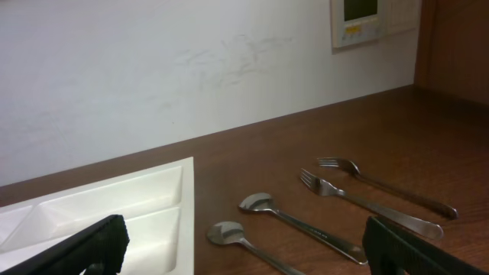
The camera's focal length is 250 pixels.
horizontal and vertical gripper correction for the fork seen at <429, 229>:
right by 20.9 cm and down by 13.8 cm
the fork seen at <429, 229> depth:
27.5 cm
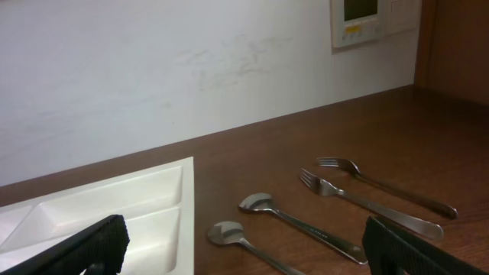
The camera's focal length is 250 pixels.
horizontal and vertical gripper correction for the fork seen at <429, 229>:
right by 20.9 cm and down by 13.8 cm
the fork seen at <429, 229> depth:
27.5 cm
